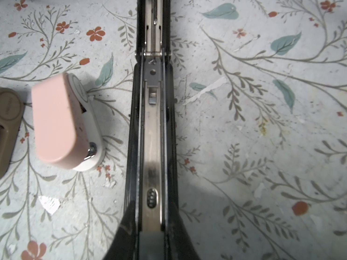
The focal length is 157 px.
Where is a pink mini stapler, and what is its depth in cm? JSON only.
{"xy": [63, 123], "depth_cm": 8.6}
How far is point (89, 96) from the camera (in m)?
0.133
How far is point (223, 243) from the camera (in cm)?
9.9
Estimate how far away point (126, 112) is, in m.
0.127
